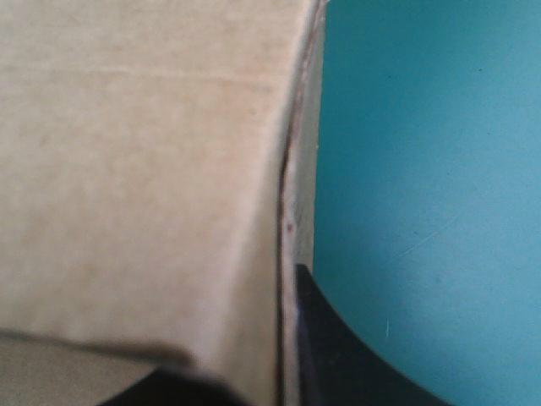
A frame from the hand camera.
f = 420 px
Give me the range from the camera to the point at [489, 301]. 216 millimeters
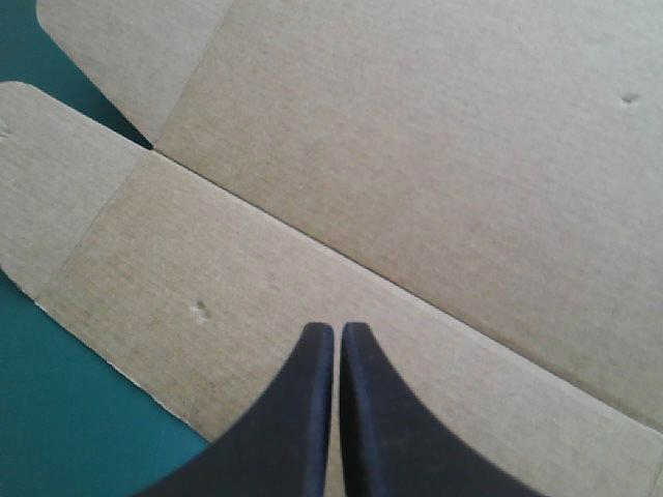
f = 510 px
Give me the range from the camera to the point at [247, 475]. 63 millimeters
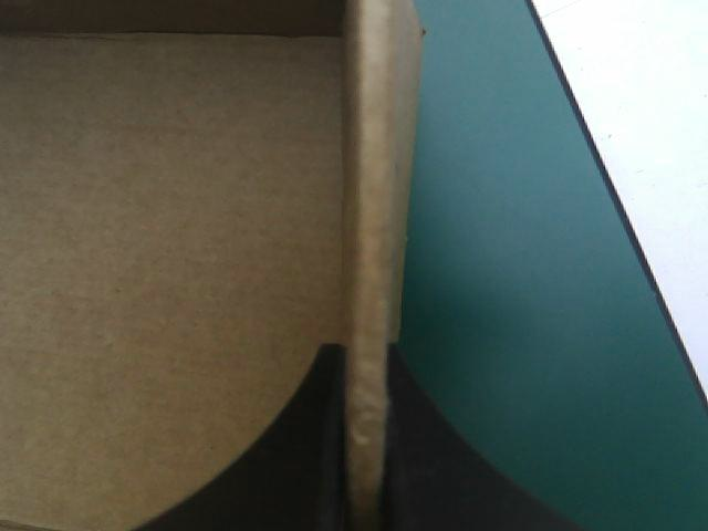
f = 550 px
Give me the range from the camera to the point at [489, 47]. 208 millimeters
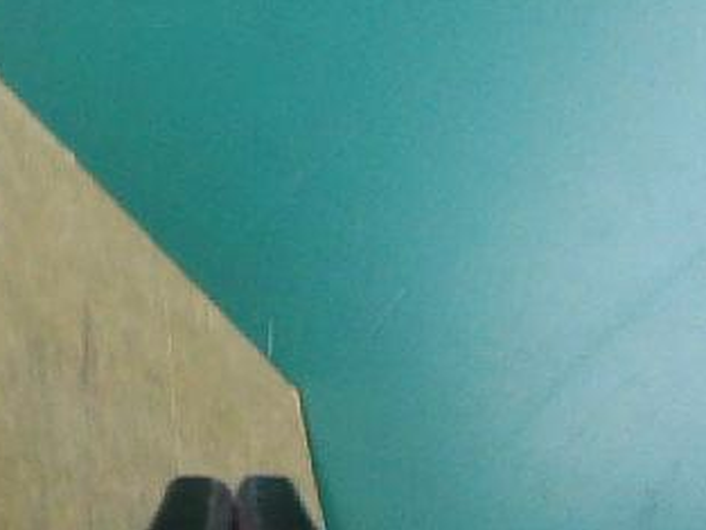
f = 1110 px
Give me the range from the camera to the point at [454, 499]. 263 millimeters
